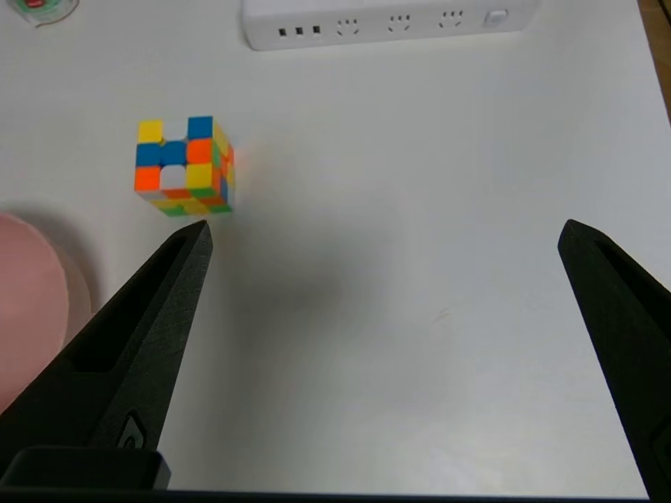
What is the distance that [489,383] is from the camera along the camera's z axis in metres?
0.326

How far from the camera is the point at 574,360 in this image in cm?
32.6

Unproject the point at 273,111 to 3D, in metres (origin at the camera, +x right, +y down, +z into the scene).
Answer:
(-0.052, -0.119, 0.387)

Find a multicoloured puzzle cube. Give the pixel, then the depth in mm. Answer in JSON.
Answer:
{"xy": [184, 167], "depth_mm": 317}

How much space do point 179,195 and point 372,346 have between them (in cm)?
17.8

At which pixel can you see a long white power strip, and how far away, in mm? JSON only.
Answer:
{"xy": [386, 22], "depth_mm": 369}

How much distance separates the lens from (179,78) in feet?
1.311

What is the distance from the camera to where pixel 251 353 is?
342 millimetres

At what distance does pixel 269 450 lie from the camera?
0.325 m

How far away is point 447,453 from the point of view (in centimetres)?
31.7

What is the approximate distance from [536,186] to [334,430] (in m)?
0.244

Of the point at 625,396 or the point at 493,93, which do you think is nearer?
the point at 625,396

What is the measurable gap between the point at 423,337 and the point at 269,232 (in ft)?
0.473

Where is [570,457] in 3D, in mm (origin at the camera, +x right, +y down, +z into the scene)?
(165, 145, 311)

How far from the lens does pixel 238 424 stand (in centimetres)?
33.1

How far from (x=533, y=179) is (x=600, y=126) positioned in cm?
7.4

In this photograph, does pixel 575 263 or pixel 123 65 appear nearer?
pixel 575 263

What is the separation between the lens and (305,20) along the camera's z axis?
0.363 meters

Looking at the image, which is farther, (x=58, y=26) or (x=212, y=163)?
(x=58, y=26)
